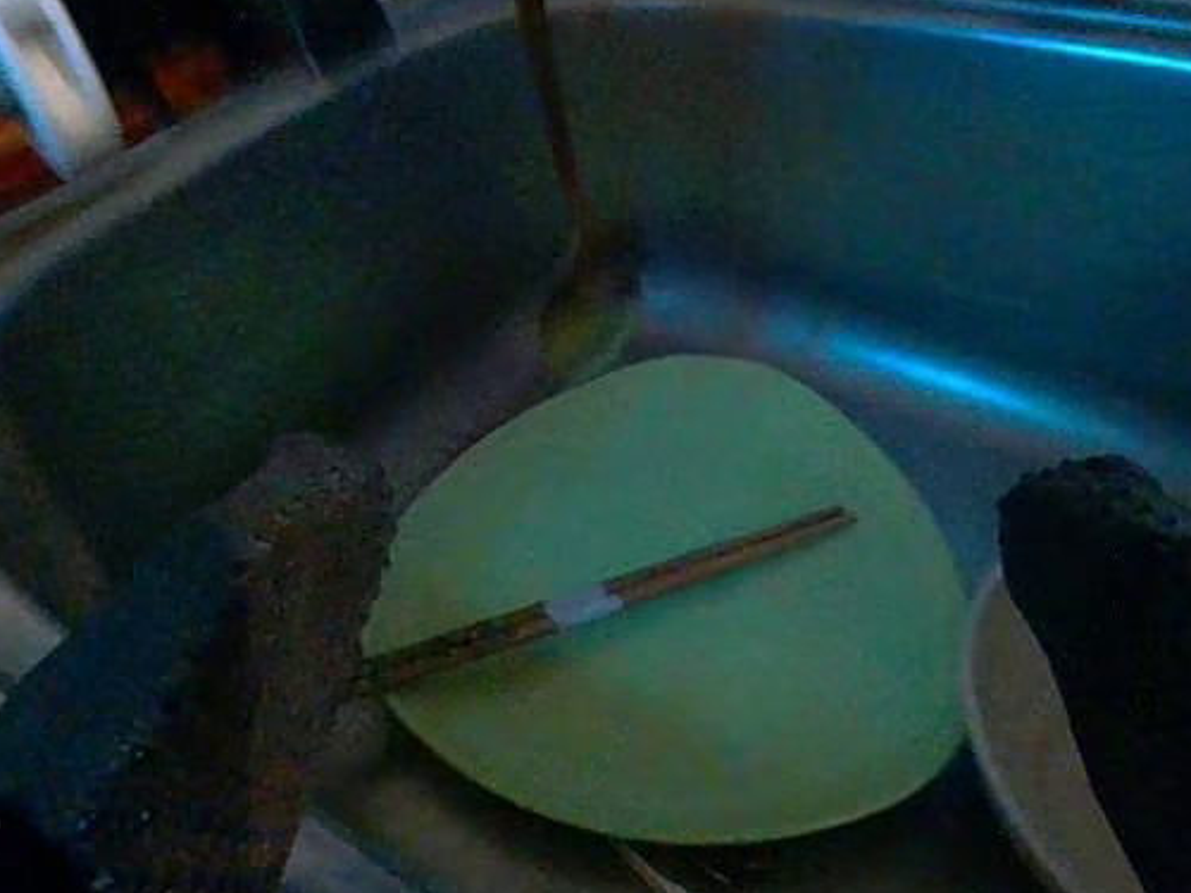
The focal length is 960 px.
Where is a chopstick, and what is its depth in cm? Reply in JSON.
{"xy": [489, 637], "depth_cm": 34.4}
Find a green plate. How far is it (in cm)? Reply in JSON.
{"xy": [775, 701], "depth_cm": 32.9}
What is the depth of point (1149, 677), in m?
0.077
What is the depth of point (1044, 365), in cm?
41.3
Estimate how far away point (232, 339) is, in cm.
35.3
